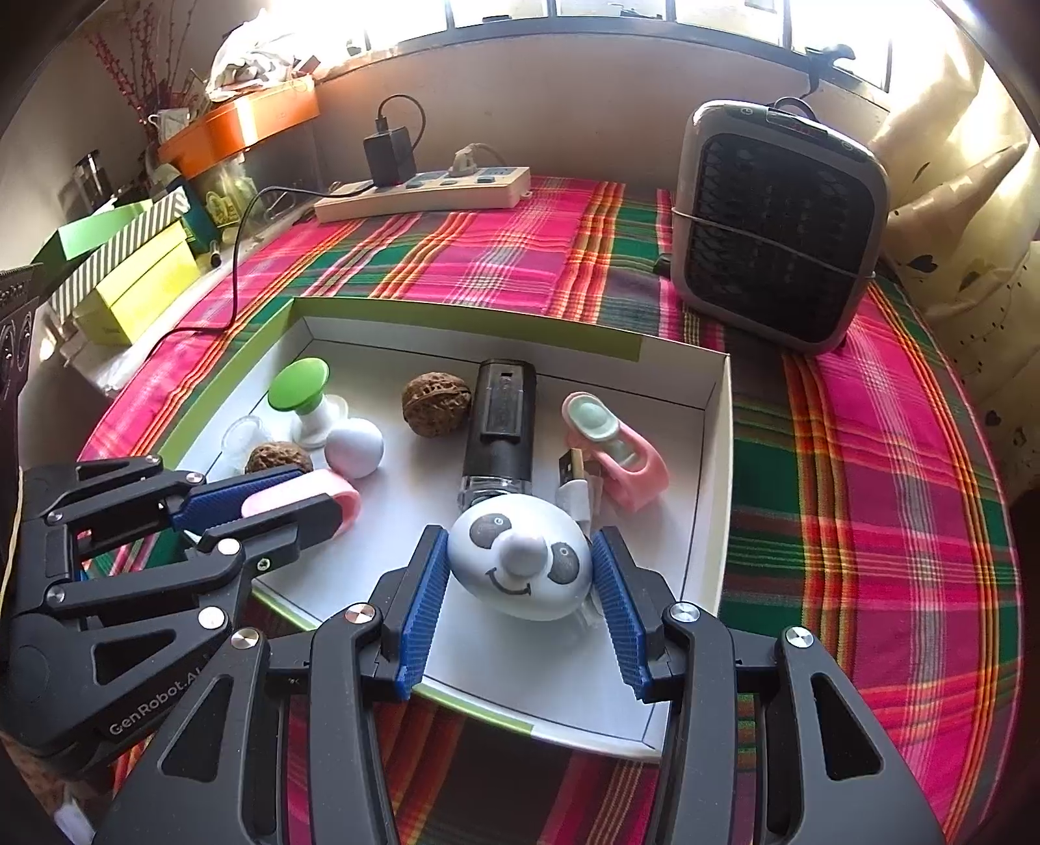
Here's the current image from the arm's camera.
The white panda-face egg toy stays put; to reach it, must the black charger move farther from the camera or closer to it? Answer: closer
can you tell me if the black charger is down or up from the white panda-face egg toy in the picture? Answer: up
Is a gripper opening of 4 inches too small to fit around the white panda-face egg toy? True or false? Answer: False.
